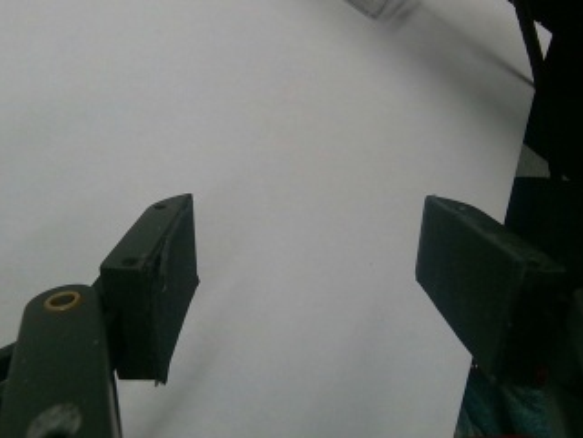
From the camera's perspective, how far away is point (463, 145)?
30.6 cm

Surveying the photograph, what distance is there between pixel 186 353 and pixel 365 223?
121 mm

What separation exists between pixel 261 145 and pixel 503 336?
0.171 metres

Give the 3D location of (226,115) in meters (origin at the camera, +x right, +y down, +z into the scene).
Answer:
(-0.038, -0.059, 0.226)

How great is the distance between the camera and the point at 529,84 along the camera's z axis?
399 mm

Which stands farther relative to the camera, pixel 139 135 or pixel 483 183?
pixel 483 183

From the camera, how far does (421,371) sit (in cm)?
19.5

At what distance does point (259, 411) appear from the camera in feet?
0.512

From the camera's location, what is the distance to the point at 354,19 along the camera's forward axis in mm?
333

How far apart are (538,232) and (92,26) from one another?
13.14 inches

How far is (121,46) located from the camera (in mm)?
220

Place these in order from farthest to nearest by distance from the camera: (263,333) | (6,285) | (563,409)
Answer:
(263,333), (6,285), (563,409)

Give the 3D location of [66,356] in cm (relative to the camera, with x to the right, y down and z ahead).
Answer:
(-3.3, 2.0, 5.5)

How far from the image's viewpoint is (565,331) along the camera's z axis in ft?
0.233

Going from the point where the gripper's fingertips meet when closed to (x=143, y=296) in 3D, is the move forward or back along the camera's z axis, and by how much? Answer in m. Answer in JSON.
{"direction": "back", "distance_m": 0.041}

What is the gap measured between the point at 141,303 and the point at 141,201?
118 mm

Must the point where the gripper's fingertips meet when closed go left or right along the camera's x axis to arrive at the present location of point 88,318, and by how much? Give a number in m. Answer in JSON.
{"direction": "left", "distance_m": 0.037}

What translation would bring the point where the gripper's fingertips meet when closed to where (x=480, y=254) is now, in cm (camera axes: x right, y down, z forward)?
(3.7, 0.6, -2.6)

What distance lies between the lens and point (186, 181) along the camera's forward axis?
0.637ft

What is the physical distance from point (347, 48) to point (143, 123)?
18.1 centimetres

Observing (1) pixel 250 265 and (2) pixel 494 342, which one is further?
(1) pixel 250 265

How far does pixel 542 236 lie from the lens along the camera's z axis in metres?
0.304

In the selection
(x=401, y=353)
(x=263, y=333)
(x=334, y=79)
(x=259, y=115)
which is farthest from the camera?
(x=334, y=79)

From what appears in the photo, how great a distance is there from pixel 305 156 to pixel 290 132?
1.8cm

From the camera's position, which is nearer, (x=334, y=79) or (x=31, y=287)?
(x=31, y=287)

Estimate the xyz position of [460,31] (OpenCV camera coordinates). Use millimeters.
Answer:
(166, -185, 399)

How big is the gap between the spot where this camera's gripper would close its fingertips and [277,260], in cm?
8.4
